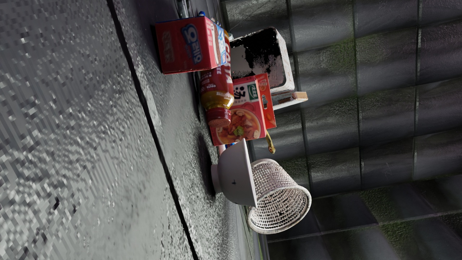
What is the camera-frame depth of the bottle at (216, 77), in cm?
56.8
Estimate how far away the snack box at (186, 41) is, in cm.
43.7
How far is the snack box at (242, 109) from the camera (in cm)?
62.8
